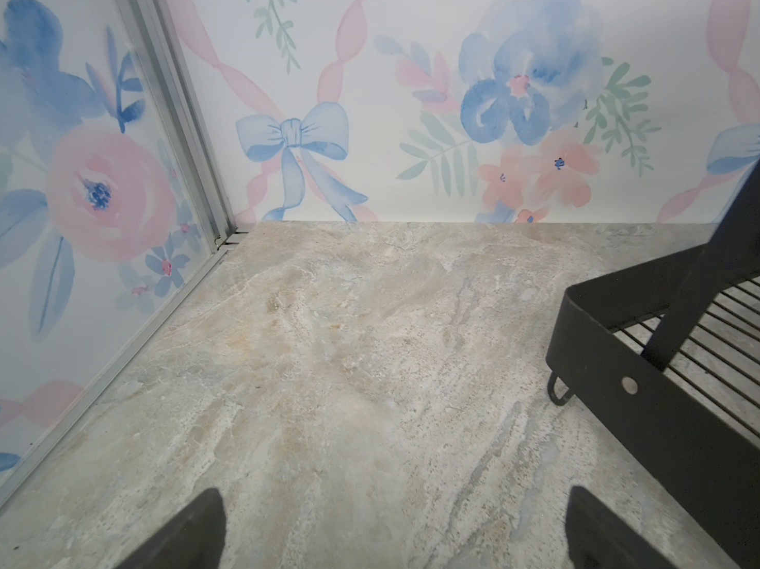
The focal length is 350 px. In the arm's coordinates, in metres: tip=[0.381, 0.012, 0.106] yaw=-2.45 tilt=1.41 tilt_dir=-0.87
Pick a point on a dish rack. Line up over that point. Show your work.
Dish rack: pixel (724, 351)
Going straight down, the gripper lands: below the image
Offset right in the image ≈ 0.245 m
Offset up in the image ≈ 0.142 m
Image right, in the arm's axes = (cos(yaw), sin(yaw)) = (cos(-2.45), sin(-2.45)) = (-0.770, -0.638)
Image up, in the arm's axes = (-sin(yaw), cos(yaw)) = (0.638, -0.770)
Move = offset right × image right + offset up × image up = 0.245 × (-0.770, -0.638) + 0.142 × (0.638, -0.770) = (-0.098, -0.266) m
Goal = tip + move = (0.381, 0.012) + (-0.098, -0.266) = (0.283, -0.254) m
Distance to move = √((-0.098)² + (-0.266)²) = 0.283 m
Lined up to begin with (within 0.02 m)? 0.283 ≥ 0.02, so no
